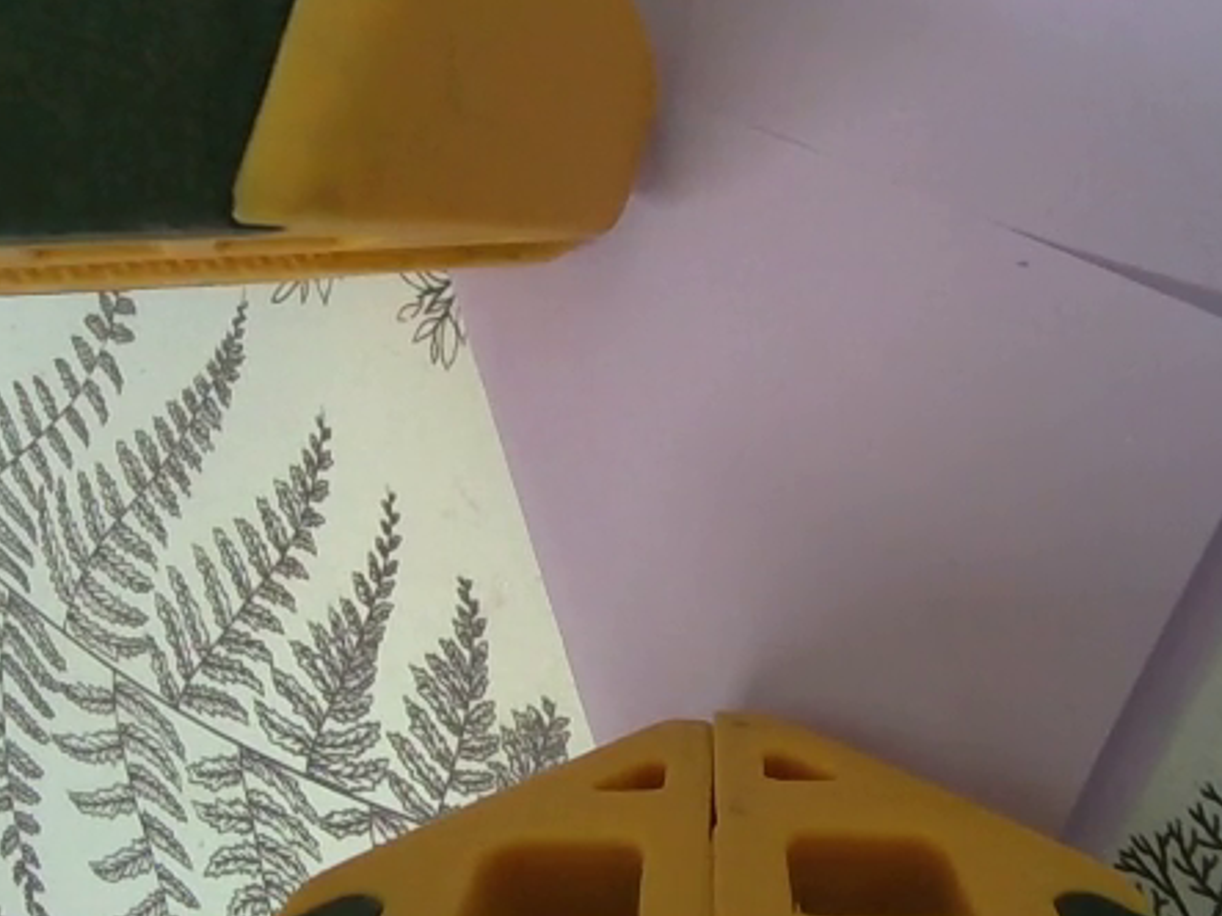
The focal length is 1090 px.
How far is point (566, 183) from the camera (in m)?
0.082
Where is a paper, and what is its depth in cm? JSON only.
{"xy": [875, 467], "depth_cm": 8.8}
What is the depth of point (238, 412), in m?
0.126
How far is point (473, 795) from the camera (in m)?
0.111
